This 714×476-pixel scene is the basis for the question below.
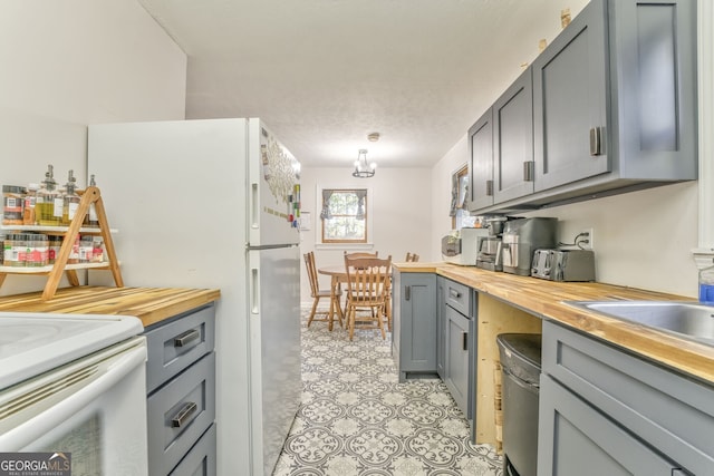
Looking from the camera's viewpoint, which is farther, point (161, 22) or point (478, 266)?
point (478, 266)

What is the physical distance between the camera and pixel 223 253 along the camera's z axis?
50.4 inches

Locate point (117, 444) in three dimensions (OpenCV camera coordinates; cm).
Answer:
(-48, 41, 61)

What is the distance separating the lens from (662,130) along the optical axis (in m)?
1.06

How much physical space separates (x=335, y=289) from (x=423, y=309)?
1.60 m

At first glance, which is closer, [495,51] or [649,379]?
[649,379]

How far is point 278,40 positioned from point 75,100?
116 centimetres

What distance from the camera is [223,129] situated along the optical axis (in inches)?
50.4

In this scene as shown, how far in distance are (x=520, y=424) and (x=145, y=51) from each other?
2622mm

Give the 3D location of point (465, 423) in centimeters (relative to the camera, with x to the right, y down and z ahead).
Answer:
(66, 113, 184)

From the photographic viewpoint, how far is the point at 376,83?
95.7 inches

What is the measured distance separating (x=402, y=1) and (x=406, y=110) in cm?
132

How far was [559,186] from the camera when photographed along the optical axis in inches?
54.8

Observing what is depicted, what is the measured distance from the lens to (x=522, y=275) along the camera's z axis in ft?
5.82

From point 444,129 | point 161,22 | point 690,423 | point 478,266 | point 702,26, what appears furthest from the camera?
point 444,129

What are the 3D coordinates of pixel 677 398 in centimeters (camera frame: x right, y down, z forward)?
(59, 30, 56)

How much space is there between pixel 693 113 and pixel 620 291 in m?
0.69

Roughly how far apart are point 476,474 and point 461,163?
316 cm

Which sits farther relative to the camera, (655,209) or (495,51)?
(495,51)

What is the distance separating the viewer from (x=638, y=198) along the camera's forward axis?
1.31m

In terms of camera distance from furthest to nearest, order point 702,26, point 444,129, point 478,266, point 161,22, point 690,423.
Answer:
point 444,129 > point 478,266 > point 161,22 > point 702,26 > point 690,423

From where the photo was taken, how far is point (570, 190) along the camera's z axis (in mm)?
1335

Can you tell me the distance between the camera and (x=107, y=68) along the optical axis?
1.46 meters
